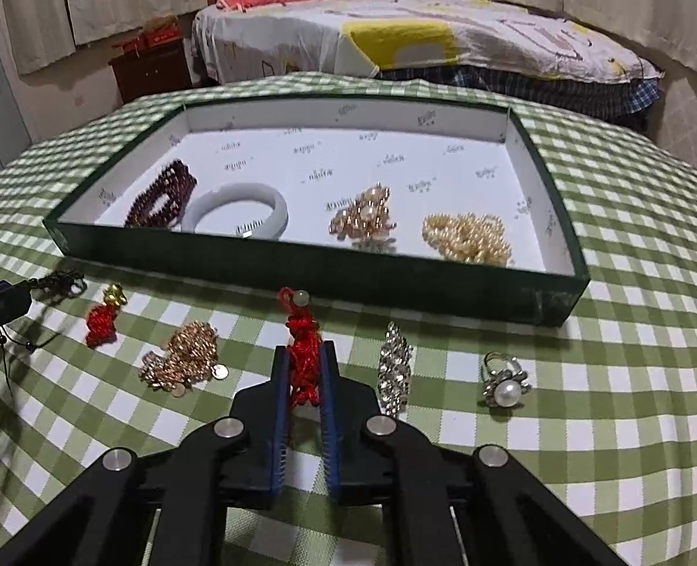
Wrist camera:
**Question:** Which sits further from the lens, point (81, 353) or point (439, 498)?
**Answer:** point (81, 353)

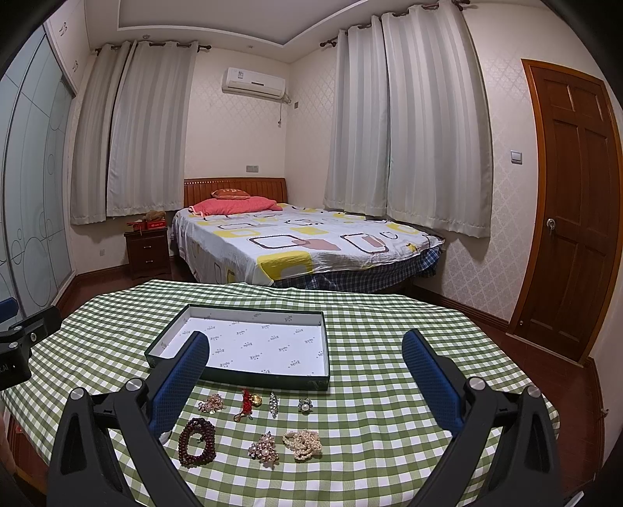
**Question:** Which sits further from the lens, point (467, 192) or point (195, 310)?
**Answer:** point (467, 192)

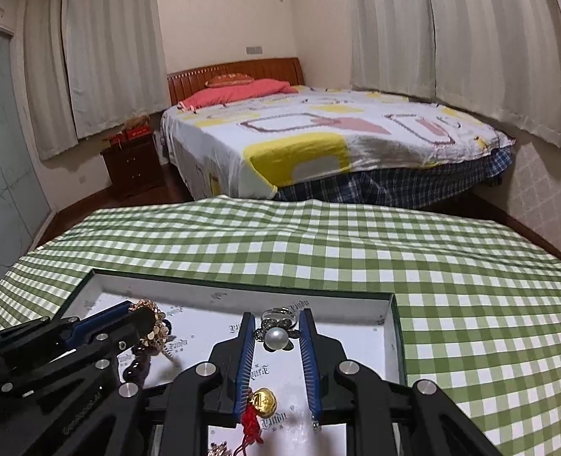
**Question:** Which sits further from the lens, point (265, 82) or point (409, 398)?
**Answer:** point (265, 82)

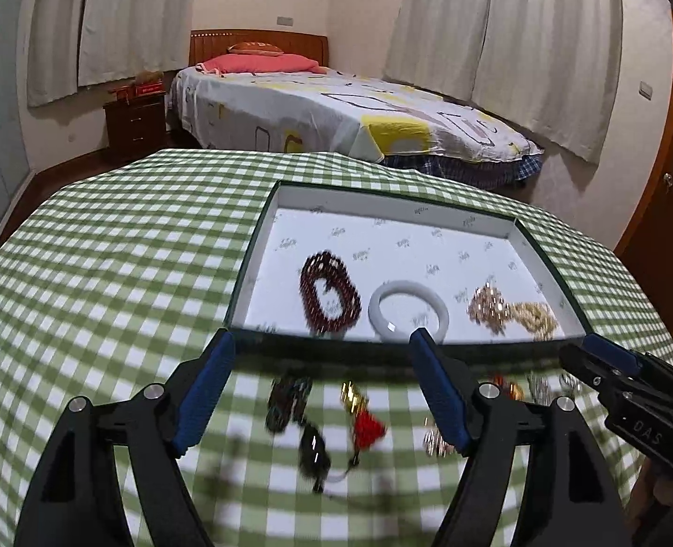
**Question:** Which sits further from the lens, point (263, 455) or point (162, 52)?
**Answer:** point (162, 52)

